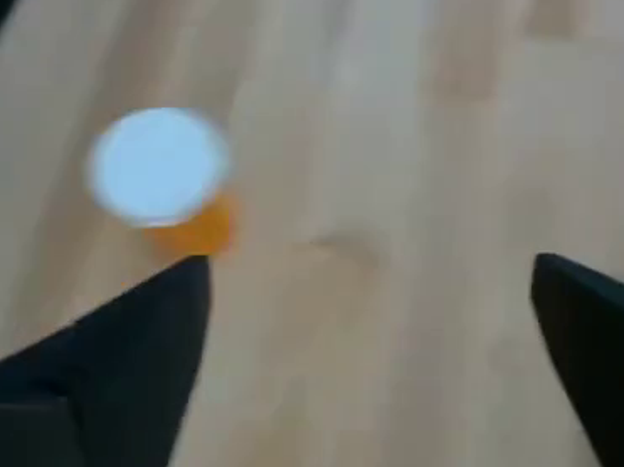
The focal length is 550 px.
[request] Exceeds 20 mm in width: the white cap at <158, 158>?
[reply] Yes.
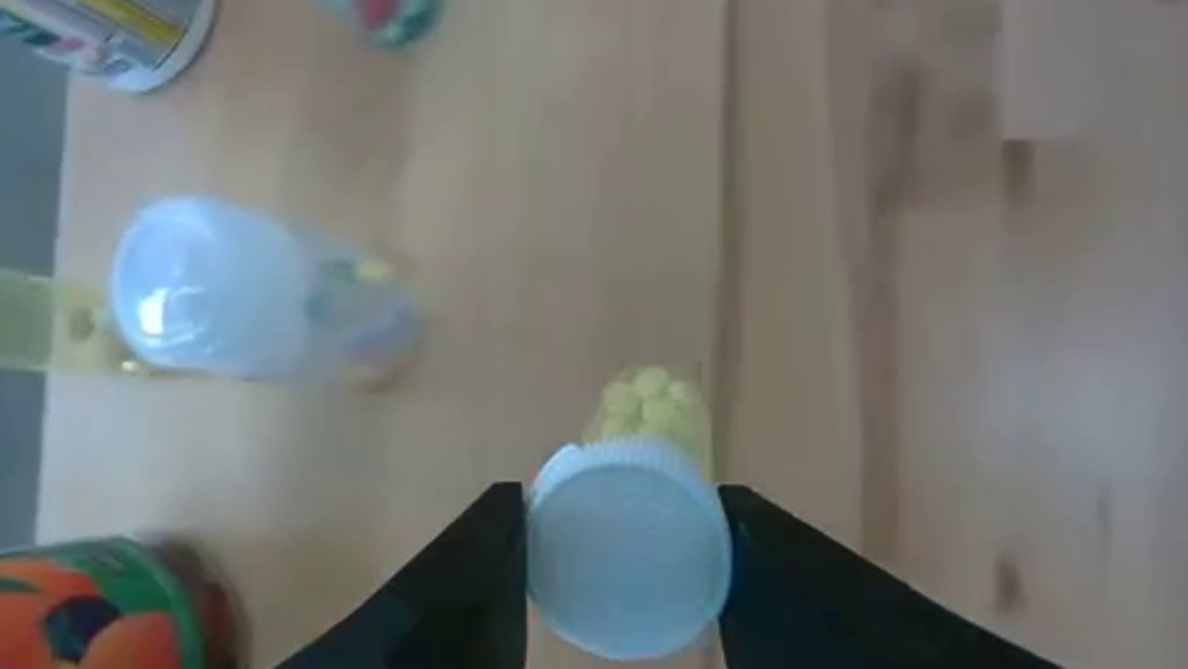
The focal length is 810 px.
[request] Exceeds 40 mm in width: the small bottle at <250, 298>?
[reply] No.
